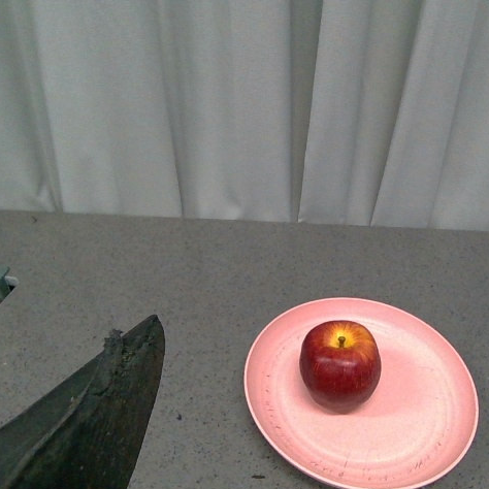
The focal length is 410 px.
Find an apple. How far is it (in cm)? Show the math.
Position in the image: (340, 360)
Edge pixels: (340, 320), (340, 412)
Apparent span = 412 - 320 = 92 px
Real span ≈ 8.4 cm
Distance from the camera = focal length × real span / apparent span = 410 × 8.4 / 92 = 37.4 cm
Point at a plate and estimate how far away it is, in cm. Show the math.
Position in the image: (395, 444)
Edge pixels: (246, 395), (477, 395)
Apparent span = 477 - 246 = 231 px
Real span ≈ 22.3 cm
Distance from the camera = focal length × real span / apparent span = 410 × 22.3 / 231 = 39.6 cm
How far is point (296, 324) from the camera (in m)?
0.475
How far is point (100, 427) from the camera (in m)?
0.072
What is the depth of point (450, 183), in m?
0.682
